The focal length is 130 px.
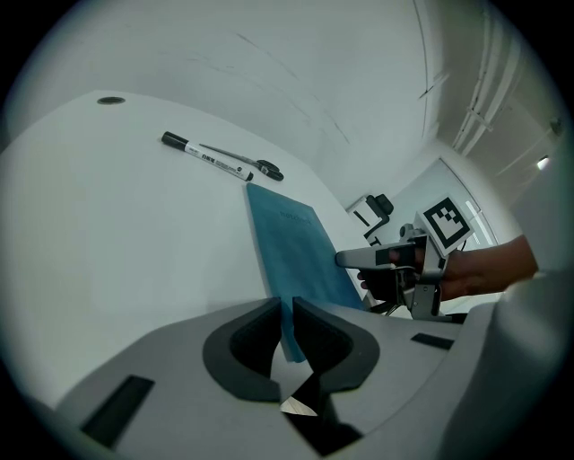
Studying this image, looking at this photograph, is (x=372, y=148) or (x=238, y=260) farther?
(x=372, y=148)

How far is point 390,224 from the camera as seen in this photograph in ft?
6.502

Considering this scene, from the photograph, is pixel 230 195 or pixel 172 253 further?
pixel 230 195

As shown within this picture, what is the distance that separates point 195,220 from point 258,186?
0.389ft

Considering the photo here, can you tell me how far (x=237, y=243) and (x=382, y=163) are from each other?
6.385ft

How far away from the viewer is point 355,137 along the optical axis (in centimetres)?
89.3

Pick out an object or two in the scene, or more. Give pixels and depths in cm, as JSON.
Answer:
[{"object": "notebook", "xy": [291, 252], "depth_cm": 16.1}]

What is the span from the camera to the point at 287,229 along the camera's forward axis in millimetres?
185

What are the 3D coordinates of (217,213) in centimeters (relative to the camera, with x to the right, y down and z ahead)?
(-7.8, -1.9, 14.4)

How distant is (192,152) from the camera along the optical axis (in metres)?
0.167

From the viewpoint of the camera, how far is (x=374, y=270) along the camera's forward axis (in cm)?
15.6

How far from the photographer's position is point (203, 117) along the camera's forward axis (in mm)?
284

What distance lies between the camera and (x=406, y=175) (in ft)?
5.757

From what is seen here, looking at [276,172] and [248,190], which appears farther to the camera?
[276,172]

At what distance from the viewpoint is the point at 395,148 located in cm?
121.4

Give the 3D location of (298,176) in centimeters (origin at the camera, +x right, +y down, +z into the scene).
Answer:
(4.1, -18.2, 44.1)

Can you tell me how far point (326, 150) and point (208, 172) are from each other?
3.267 ft

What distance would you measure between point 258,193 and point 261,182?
0.066 metres
